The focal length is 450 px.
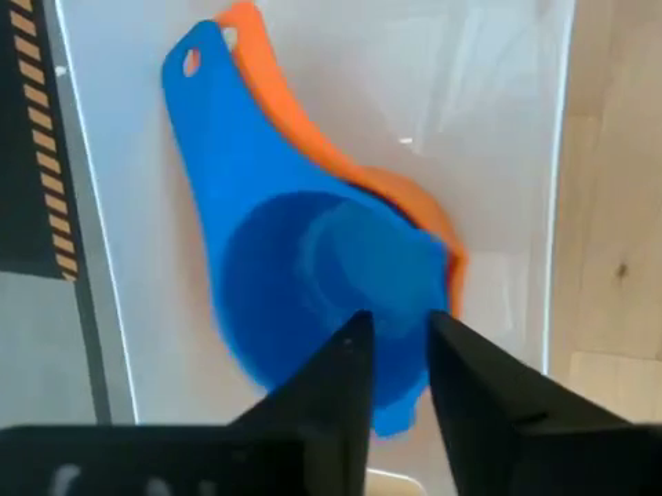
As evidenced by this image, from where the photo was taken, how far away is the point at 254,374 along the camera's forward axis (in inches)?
6.05

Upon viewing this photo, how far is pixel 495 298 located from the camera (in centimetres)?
17.7

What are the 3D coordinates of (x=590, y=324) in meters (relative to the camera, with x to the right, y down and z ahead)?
(0.101, 0.030, 0.166)

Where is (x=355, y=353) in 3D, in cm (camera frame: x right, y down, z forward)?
(0.4, 1.8, 7.8)

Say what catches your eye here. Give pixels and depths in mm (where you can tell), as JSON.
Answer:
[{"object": "orange cup", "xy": [407, 207]}, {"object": "blue cup", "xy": [288, 262], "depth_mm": 147}]

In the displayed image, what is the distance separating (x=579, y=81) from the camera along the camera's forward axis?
14.9 centimetres

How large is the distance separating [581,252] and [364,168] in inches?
3.57

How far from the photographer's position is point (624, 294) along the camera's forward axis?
159mm

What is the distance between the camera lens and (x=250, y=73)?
0.129 m

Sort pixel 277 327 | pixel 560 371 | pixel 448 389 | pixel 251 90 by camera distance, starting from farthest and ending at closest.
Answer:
pixel 560 371 → pixel 277 327 → pixel 251 90 → pixel 448 389

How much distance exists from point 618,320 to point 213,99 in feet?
0.535

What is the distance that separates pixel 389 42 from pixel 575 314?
0.128 meters

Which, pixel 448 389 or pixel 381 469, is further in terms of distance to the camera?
pixel 381 469

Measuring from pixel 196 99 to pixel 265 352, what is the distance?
0.083 m

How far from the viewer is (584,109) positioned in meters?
0.150

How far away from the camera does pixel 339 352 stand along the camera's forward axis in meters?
0.079

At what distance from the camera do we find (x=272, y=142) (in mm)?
130

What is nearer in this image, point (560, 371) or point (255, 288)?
point (255, 288)
